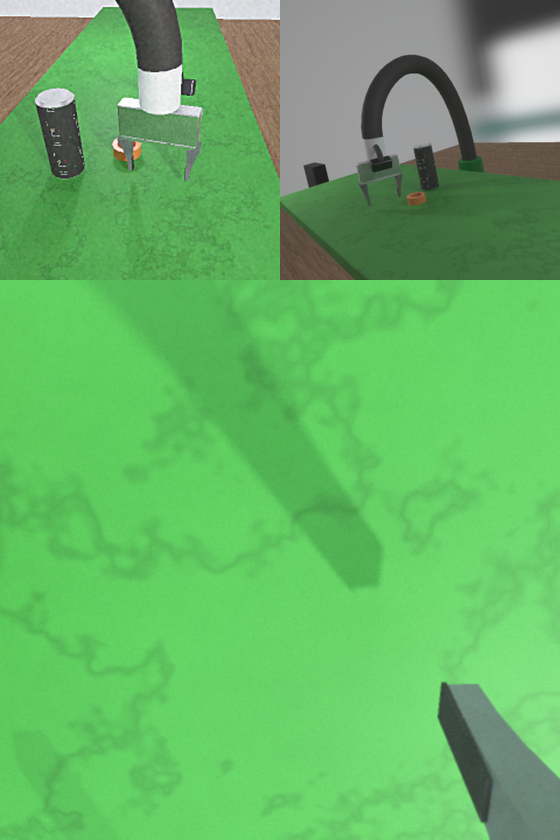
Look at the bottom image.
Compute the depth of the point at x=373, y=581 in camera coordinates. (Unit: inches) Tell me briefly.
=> 5.0in or so.
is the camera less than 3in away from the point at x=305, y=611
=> no
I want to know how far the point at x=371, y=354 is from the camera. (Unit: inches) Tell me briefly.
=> Somewhere near 4.4in.
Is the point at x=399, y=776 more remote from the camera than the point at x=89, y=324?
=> yes
